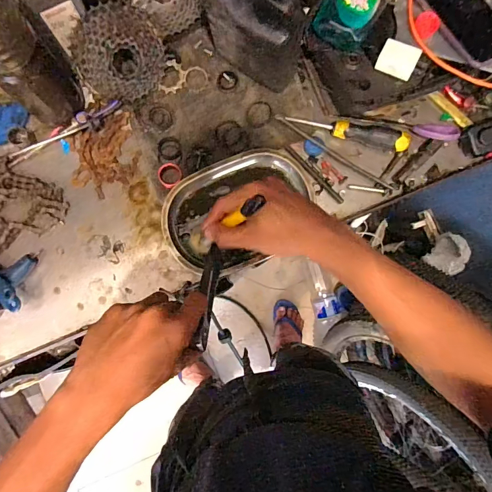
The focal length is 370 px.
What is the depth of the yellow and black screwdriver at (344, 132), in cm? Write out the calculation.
Edges: (278, 115), (407, 149)
Actual size across the view ≈ 20.2 cm
Size in pixels = √((407 - 278)² + (149 - 115)²) = 133 px
Distance from the camera = focal length × actual size / size in pixels = 370 × 20.2 / 133 = 56.2 cm
